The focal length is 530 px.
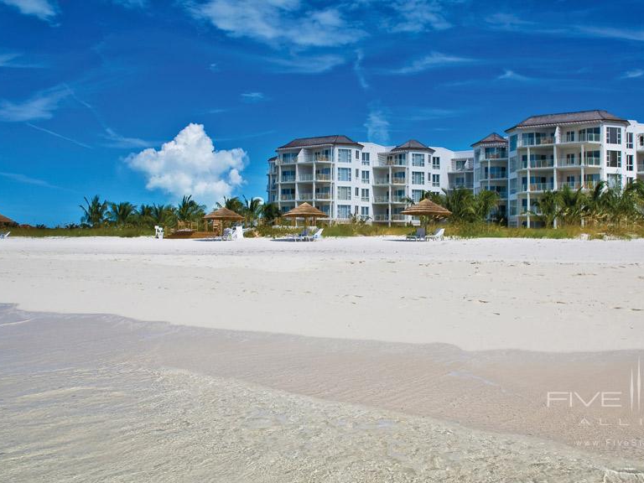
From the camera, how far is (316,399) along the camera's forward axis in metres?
3.53

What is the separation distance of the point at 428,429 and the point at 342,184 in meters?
65.8

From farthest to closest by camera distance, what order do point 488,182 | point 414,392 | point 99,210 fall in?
point 488,182 → point 99,210 → point 414,392

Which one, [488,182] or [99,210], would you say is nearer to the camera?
[99,210]

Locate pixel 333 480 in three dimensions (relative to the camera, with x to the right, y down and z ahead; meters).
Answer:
(0.05, 1.06, 2.36)

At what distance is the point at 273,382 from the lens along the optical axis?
12.9 feet

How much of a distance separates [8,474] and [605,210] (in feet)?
118

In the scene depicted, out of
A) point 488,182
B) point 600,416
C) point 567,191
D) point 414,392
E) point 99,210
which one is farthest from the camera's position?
point 488,182

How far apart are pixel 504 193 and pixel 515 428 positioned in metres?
63.6

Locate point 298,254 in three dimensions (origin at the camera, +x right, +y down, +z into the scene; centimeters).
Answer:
(-74, 43, 1752)

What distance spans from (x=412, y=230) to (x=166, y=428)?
29.6 m

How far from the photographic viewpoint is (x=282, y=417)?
3181mm

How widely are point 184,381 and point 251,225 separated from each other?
3497cm

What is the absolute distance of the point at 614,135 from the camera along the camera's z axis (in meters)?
52.5

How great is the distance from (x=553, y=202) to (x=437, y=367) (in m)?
36.3

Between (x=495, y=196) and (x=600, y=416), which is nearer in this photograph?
(x=600, y=416)

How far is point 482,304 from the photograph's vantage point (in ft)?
22.4

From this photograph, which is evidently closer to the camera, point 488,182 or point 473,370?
point 473,370

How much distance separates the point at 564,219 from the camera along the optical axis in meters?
32.1

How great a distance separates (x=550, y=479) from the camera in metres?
2.30

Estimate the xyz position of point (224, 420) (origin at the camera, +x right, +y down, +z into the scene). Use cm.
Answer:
(-57, 105, 314)

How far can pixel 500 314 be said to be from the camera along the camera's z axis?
615 cm

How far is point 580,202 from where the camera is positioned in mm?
32859
